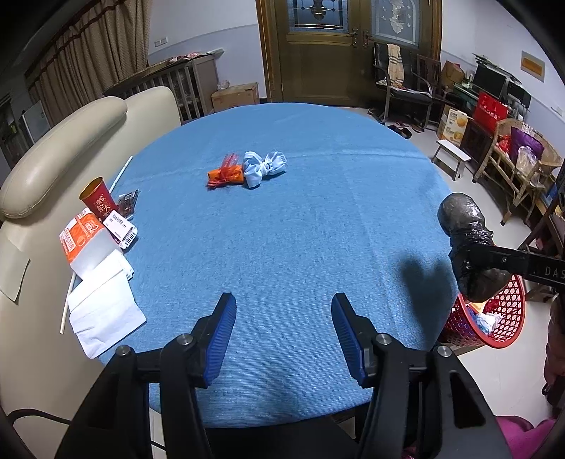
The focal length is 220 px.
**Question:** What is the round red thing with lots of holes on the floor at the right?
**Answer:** It is a red plastic basket with some items inside.

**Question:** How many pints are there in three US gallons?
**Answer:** There are 24 US pints in three US gallons.

**Question:** For this image, determine the depth of the small stool @ (455, 154). Give it in mm. Roughly is fine.
**Answer:** 1209 millimetres from the camera.

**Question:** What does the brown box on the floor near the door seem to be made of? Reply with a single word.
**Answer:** Cardboard

**Question:** What's the depth of the orange wrapper @ (226, 175) in this frame? Give it in mm. Roughly is fine.
**Answer:** Somewhere near 368 millimetres.

**Question:** Depth comparison between the light blue knotted bag @ (263, 168) and the spot at pixel (176, 71): which is farther?
**Answer:** The spot at pixel (176, 71) sits farther back.

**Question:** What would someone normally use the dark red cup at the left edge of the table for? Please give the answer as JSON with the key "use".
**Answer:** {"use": "holding drinks"}

